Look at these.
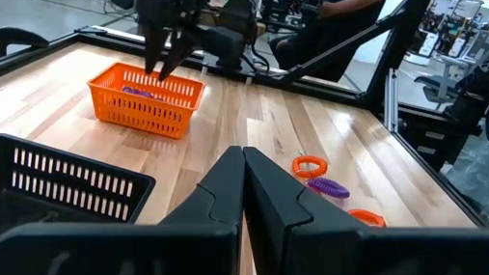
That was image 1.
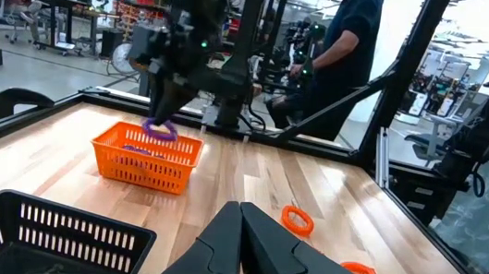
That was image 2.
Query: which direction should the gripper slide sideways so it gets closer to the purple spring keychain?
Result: Left
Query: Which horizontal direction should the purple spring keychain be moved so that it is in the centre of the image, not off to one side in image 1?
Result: Left
